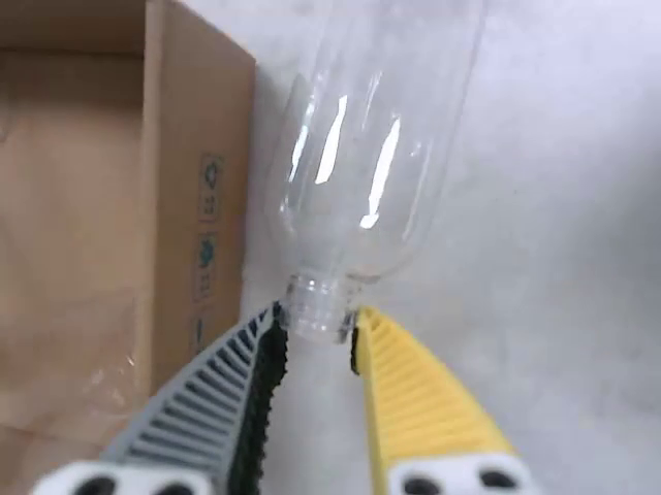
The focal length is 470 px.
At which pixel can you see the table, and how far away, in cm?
(578, 257), 14.6 cm

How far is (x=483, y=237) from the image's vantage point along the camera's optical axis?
15.2 cm

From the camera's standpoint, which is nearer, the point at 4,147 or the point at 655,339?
the point at 655,339

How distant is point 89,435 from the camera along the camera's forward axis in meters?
0.195

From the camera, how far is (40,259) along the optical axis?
19.3 centimetres

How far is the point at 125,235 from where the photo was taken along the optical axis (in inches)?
7.21

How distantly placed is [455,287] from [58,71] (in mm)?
173

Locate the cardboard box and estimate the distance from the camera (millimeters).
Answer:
[196,206], 138 millimeters

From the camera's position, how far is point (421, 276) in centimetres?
15.8

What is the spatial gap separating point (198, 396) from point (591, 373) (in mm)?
122

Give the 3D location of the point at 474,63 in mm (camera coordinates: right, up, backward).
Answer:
(46, 59, -151)

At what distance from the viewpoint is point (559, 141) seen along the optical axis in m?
0.145

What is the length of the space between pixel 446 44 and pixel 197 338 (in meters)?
0.122

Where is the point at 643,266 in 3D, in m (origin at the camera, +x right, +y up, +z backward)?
(0.096, -0.006, -0.143)

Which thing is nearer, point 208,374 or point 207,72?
point 208,374

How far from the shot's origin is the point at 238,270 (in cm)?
17.4

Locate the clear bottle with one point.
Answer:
[360, 154]

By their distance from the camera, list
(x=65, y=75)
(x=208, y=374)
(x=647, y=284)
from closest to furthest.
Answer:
(x=208, y=374), (x=647, y=284), (x=65, y=75)

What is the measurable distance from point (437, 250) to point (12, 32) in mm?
165

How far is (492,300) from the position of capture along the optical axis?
153 mm
